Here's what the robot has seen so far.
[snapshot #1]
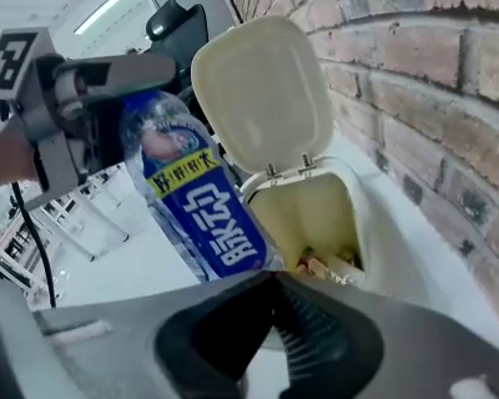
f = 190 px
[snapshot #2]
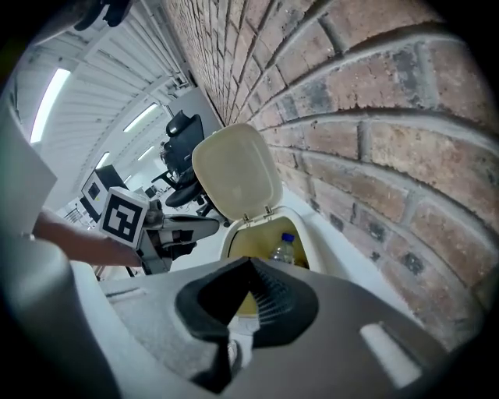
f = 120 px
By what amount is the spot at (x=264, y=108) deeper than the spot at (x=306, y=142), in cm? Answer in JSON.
{"answer_cm": 7.0}

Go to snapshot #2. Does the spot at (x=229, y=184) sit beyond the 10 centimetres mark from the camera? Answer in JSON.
{"answer": true}

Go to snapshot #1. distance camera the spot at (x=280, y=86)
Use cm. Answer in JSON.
{"answer_cm": 23.8}

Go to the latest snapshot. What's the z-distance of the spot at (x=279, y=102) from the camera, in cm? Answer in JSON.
{"answer_cm": 19.6}

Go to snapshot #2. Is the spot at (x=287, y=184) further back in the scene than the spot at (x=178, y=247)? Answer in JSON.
{"answer": true}

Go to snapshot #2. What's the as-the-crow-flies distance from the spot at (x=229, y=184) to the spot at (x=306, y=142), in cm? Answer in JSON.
{"answer_cm": 19.7}

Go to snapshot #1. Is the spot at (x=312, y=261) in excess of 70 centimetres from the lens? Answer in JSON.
{"answer": false}

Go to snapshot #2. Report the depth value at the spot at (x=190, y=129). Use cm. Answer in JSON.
{"answer_cm": 101.8}

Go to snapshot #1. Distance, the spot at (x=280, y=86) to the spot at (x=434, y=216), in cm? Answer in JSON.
{"answer_cm": 27.7}

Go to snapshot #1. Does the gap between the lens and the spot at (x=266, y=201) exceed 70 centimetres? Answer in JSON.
{"answer": false}

